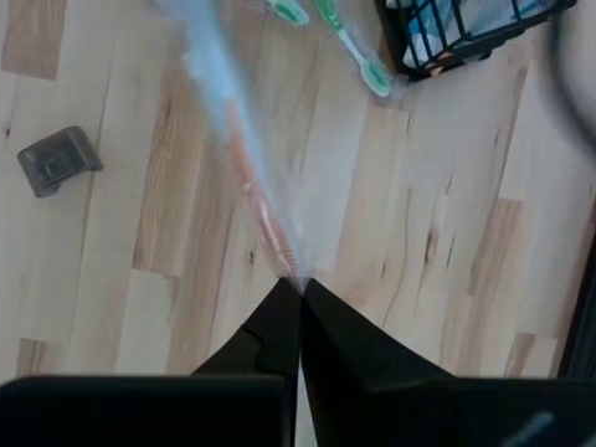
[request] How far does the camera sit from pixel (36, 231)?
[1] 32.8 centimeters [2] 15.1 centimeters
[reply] [1] 32.8 centimeters
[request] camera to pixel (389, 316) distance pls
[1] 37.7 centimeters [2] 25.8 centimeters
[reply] [1] 37.7 centimeters
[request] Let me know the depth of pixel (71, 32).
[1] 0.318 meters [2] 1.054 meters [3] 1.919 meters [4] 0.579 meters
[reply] [1] 0.318 meters
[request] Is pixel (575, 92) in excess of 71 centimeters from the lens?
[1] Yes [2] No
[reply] [2] No
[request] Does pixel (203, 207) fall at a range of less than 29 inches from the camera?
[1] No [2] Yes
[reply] [2] Yes
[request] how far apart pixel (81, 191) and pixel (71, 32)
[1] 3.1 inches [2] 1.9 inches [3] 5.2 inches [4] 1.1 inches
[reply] [3] 5.2 inches
